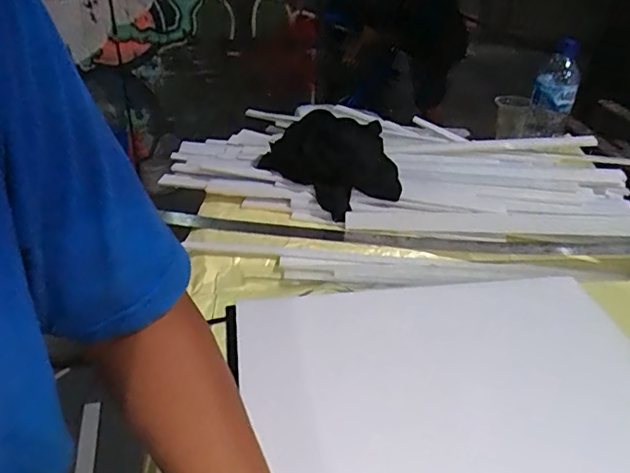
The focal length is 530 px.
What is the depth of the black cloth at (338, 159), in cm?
81.5
